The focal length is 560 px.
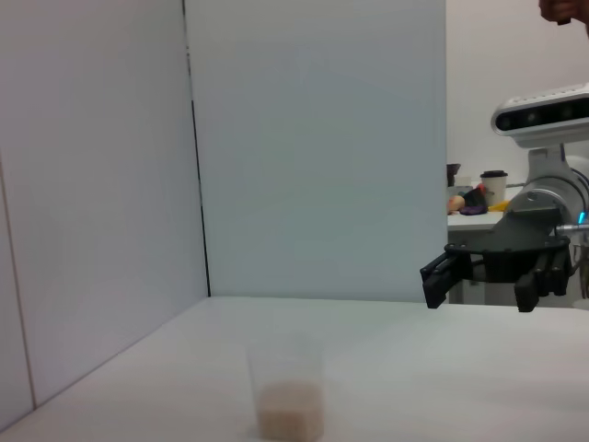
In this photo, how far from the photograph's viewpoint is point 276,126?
2.874 feet

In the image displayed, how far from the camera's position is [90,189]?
2.203 ft

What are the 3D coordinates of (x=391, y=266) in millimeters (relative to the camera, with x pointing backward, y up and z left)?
(-861, -66, -159)

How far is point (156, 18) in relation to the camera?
2.680 feet

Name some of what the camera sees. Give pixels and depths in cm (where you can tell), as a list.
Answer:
- distant desk (467, 221): 178.6 cm
- cup (287, 381)

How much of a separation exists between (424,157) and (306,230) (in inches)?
8.41

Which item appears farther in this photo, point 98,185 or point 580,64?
point 580,64

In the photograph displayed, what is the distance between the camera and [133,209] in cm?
75.4

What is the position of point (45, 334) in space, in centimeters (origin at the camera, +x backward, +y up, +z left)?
(-60.3, -11.9, 25.8)

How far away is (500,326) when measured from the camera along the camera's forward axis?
725 millimetres

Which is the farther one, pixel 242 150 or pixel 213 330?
pixel 242 150

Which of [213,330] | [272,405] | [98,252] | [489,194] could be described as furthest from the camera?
[489,194]

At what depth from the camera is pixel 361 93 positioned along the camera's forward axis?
32.66 inches

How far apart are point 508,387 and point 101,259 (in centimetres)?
48.1

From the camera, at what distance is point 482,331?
71.6cm

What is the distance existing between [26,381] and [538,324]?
1.985 ft

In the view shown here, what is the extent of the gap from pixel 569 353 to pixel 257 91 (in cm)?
56.0

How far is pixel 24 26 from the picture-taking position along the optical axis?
0.579 m
